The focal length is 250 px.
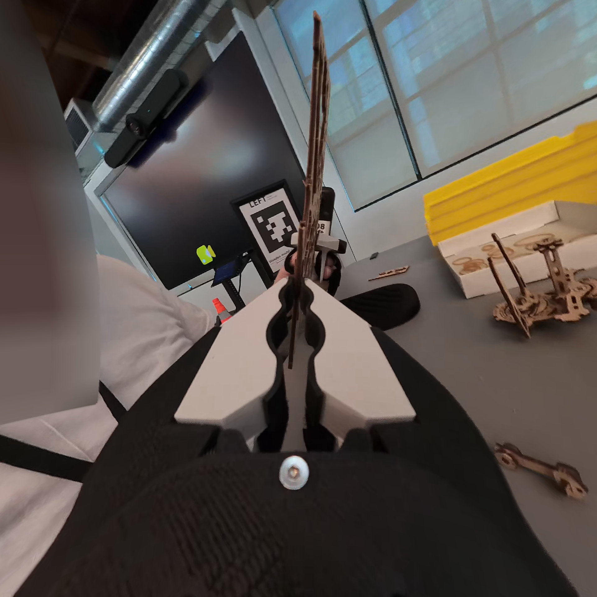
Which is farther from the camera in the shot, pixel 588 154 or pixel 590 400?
pixel 588 154

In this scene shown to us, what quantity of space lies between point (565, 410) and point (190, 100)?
2.007 metres

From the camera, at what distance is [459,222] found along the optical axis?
0.448 metres

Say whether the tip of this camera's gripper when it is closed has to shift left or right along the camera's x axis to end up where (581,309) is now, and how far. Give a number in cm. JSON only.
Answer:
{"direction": "right", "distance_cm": 22.0}

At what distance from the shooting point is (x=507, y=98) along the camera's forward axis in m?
2.092

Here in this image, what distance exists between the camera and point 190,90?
1.476 metres

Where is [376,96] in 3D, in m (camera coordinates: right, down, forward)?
(0.743, -1.937, 2.398)

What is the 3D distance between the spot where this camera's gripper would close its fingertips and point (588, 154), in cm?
49.7

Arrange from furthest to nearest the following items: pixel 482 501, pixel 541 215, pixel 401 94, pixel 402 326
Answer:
pixel 401 94 → pixel 541 215 → pixel 402 326 → pixel 482 501

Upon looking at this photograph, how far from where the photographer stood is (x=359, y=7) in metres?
2.184

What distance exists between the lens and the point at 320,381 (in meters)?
0.073

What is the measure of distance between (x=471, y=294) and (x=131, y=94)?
11.352 feet

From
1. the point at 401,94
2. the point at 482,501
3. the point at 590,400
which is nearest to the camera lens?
the point at 482,501

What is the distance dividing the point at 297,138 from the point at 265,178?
1396 mm

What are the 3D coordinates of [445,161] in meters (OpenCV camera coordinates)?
(1.406, -1.316, 2.401)

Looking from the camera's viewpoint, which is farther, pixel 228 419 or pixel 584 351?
pixel 584 351

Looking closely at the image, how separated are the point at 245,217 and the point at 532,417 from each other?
2.887 feet

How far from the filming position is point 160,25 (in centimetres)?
205.7

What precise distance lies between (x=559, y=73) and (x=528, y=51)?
0.294 m

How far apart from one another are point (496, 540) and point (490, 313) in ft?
0.985

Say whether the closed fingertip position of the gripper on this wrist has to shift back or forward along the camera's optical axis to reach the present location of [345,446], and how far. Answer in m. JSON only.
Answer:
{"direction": "back", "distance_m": 0.096}

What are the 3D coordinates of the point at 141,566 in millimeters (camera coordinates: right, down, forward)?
(-25, 42, 39)

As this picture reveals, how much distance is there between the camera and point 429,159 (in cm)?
243.8

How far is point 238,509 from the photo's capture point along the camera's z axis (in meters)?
0.045

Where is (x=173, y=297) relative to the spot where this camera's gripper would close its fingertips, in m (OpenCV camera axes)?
(-0.213, 0.011, 0.275)

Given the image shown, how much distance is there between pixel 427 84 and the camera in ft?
7.323
